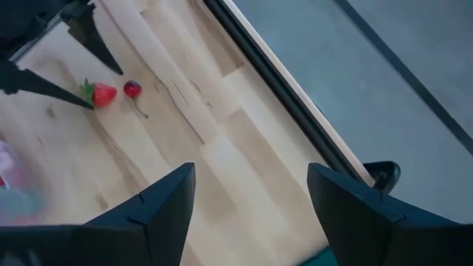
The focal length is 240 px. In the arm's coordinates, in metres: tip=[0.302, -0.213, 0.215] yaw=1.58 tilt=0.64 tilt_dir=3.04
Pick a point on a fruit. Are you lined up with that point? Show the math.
Fruit: at (131, 88)
Spot straight below the gripper: (230, 190)
Error right in the picture ≈ -0.135 m
Error up in the picture ≈ 0.132 m
Picture right, in the arm's axes = (cos(yaw), sin(yaw)) = (cos(1.58), sin(1.58)) = (-0.009, 1.000)
Picture up, in the arm's axes = (-sin(yaw), cos(yaw)) = (-1.000, -0.009)
Move = error right · picture right + error up · picture up = -0.135 · (-0.009, 1.000) + 0.132 · (-1.000, -0.009) = (-0.131, -0.136) m
Target = tip + move = (0.302, -0.213) + (-0.131, -0.136) = (0.171, -0.349) m
Distance to move = √((-0.131)² + (-0.136)²) = 0.189 m
Lined up (within 0.02 m)? 0.189 ≥ 0.02, so no
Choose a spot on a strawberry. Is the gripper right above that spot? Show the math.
Strawberry: at (99, 92)
Spot straight below the gripper: (230, 190)
Error right in the picture ≈ -0.171 m
Error up in the picture ≈ 0.120 m
Picture right, in the arm's axes = (cos(yaw), sin(yaw)) = (cos(1.58), sin(1.58)) = (-0.009, 1.000)
Picture up, in the arm's axes = (-sin(yaw), cos(yaw)) = (-1.000, -0.009)
Move = error right · picture right + error up · picture up = -0.171 · (-0.009, 1.000) + 0.120 · (-1.000, -0.009) = (-0.118, -0.172) m
Target = tip + move = (0.302, -0.213) + (-0.118, -0.172) = (0.184, -0.385) m
Distance to move = √((-0.118)² + (-0.172)²) = 0.209 m
Lined up (within 0.02 m)? 0.209 ≥ 0.02, so no
